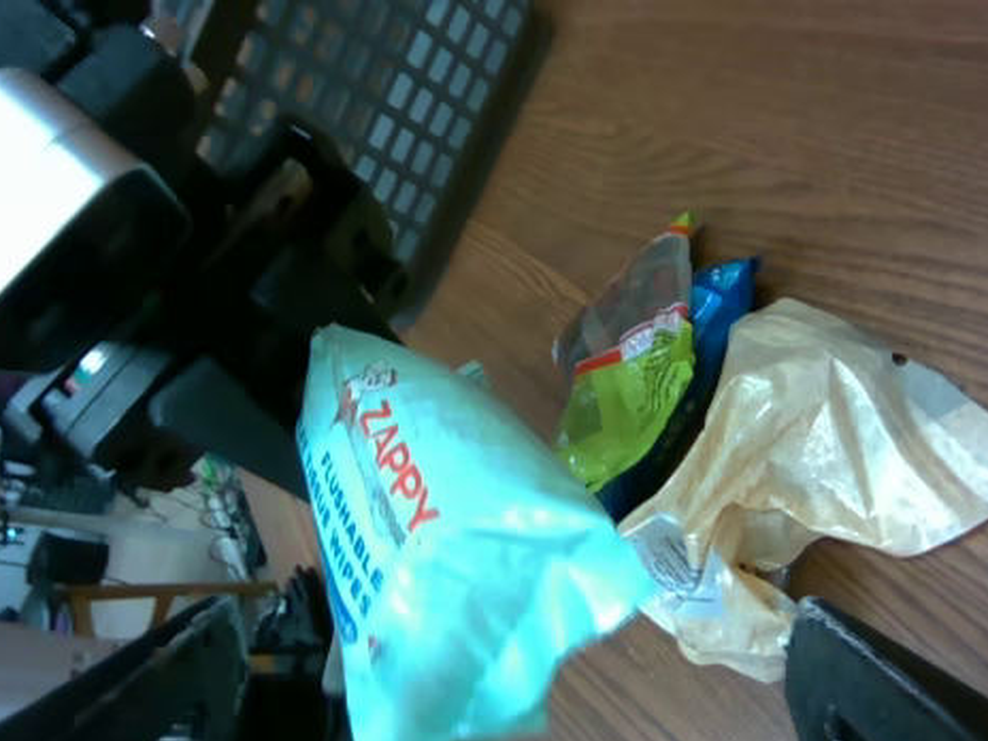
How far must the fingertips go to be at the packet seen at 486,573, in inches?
0.3 in
